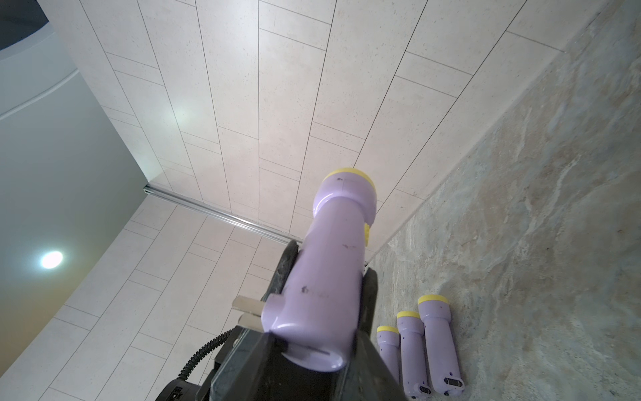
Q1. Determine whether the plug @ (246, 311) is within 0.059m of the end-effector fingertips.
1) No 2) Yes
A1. 2

